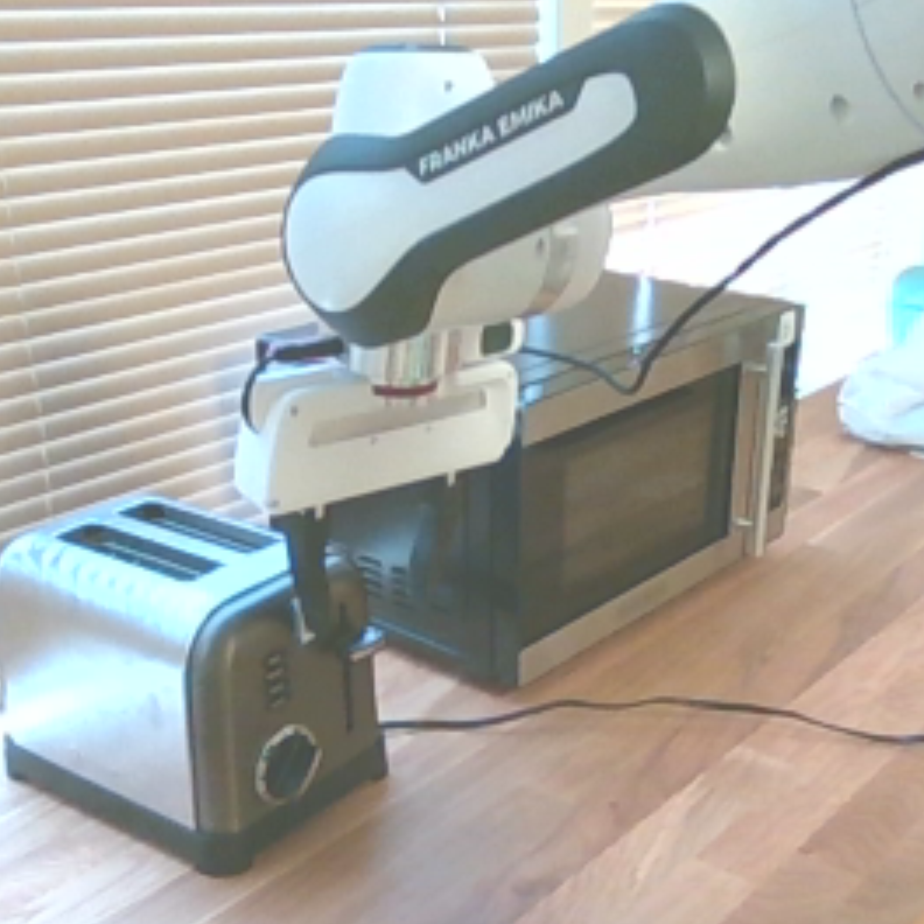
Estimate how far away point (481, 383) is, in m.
0.892
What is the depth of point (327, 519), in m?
0.862
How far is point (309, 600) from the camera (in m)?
0.893
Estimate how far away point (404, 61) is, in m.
0.739
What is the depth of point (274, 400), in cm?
79.4
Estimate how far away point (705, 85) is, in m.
0.545
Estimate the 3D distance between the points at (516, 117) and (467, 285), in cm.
10.8
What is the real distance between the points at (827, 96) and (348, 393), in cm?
35.5
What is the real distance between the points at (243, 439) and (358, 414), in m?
0.070
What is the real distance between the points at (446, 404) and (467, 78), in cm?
20.3
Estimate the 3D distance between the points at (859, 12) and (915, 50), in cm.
2.8
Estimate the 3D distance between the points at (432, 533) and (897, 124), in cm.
45.4
